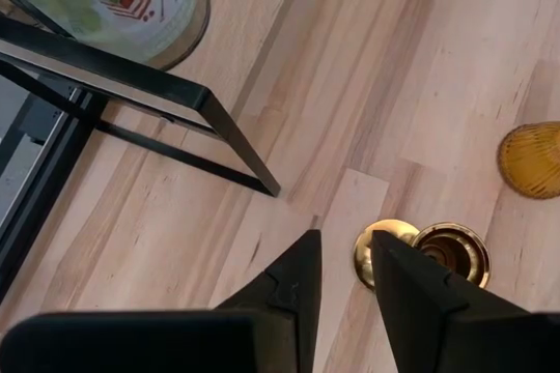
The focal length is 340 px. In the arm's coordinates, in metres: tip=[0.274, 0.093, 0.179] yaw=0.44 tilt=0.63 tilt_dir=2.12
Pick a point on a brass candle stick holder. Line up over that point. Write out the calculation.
Brass candle stick holder: at (447, 241)
Where the gripper would land: (348, 270)
Error right in the picture: about 0.041 m
Error up in the picture: about 0.005 m
Picture right, in the arm's axes = (cos(yaw), sin(yaw)) = (cos(0.44), sin(0.44)) = (0.905, 0.426)
Picture up, in the arm's axes = (-sin(yaw), cos(yaw)) = (-0.426, 0.905)
Move = error right * picture right + error up * picture up = 0.041 * (0.905, 0.426) + 0.005 * (-0.426, 0.905) = (0.035, 0.022) m
Goal = tip + move = (0.274, 0.093) + (0.035, 0.022) = (0.309, 0.115) m
Distance to move = sqrt(0.035^2 + 0.022^2) = 0.041 m
Already lined up (within 0.02 m)? 0.041 >= 0.02, so no
